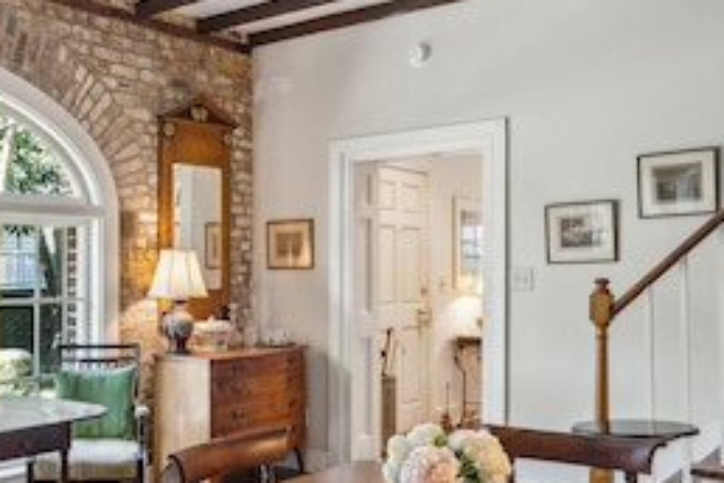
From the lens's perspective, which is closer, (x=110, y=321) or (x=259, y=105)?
(x=110, y=321)

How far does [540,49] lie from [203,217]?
7.33 feet

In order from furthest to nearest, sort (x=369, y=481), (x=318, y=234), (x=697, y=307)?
(x=318, y=234) > (x=697, y=307) > (x=369, y=481)

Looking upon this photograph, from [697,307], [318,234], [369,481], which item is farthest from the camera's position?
[318,234]

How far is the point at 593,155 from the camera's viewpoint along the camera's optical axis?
4.90 metres

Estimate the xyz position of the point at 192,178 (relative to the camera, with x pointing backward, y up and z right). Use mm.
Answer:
(-5641, 398, -1093)

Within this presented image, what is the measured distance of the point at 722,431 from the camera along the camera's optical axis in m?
3.65

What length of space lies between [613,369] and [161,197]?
270 centimetres

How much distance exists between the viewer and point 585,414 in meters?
4.87

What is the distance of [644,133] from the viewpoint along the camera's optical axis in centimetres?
477

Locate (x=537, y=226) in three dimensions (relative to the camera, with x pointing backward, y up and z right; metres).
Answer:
(-5.04, 0.07, 0.91)

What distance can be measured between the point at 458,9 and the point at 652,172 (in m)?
1.43

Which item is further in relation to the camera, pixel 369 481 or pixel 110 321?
pixel 110 321

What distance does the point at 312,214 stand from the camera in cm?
582

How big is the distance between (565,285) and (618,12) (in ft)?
4.60

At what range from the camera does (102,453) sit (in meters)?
3.99

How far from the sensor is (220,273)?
5773mm

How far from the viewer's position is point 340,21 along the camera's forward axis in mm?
5652

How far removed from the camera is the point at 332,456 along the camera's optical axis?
18.8 ft

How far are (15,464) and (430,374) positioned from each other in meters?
3.30

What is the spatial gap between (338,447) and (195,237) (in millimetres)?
1625

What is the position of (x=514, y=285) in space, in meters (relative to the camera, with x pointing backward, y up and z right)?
(-5.09, -0.25, 0.81)
